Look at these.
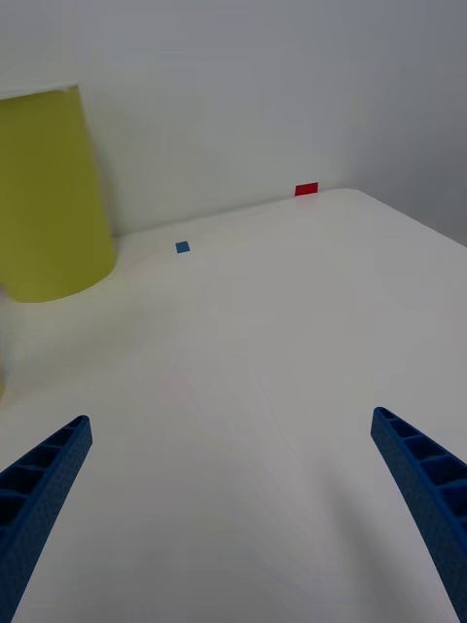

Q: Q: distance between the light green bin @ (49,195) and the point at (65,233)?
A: 4.9 cm
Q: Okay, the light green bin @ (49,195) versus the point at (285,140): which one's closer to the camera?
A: the light green bin @ (49,195)
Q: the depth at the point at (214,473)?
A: 26.3 cm
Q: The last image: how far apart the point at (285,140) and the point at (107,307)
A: 40.9 cm
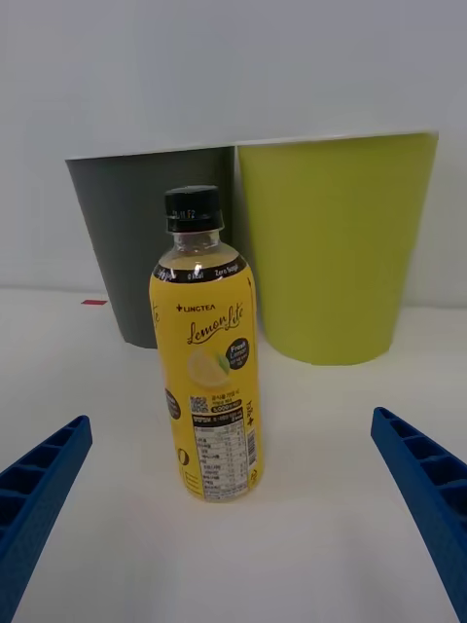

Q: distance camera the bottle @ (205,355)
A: 21.5 cm
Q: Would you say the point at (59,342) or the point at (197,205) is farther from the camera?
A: the point at (59,342)
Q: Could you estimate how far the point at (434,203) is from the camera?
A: 48.1 cm
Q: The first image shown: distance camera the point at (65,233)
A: 46.1 cm
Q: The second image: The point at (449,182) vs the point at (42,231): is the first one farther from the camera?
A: no
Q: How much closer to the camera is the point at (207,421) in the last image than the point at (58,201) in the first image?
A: 20.4 cm
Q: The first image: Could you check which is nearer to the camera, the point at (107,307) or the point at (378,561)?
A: the point at (378,561)
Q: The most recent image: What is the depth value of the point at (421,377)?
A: 38.8 cm
